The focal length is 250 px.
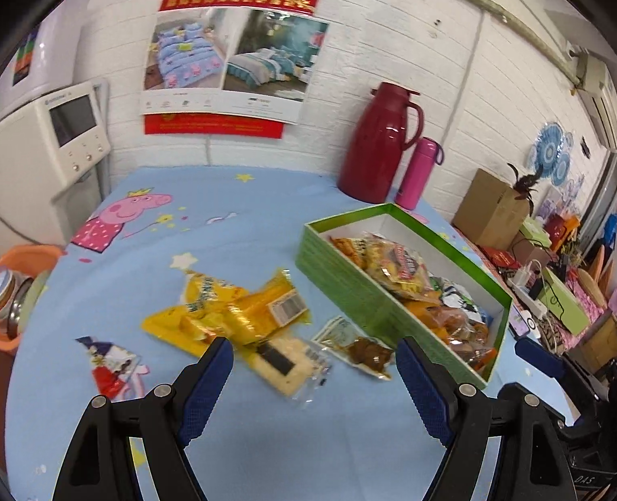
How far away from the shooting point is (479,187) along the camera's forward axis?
719mm

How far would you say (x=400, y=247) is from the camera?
0.331 meters

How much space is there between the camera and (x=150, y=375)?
0.598 ft

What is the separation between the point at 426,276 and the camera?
290 mm

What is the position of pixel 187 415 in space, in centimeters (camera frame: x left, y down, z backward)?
(3.9, 5.1, -5.8)

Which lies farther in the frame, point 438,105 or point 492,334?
point 438,105

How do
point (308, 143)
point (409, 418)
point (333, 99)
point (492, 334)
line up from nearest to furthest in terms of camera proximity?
point (409, 418) → point (492, 334) → point (333, 99) → point (308, 143)

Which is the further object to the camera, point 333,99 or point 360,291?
point 333,99

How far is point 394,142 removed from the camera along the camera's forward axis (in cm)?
50.9

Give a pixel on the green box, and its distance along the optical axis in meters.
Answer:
(354, 296), 0.275 meters

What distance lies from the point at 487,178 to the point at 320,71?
2.132 feet

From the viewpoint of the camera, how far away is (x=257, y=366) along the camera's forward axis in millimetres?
208

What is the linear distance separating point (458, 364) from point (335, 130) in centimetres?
59.1

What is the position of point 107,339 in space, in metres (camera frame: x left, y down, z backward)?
(0.222, 0.090, -0.193)

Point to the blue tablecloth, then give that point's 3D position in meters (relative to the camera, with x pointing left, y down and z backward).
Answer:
(233, 240), at (0.115, -0.017, -0.367)

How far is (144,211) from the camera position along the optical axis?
0.387 meters

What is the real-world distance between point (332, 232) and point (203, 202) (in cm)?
25.8

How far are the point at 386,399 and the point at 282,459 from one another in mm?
123

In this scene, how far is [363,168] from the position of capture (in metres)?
0.554
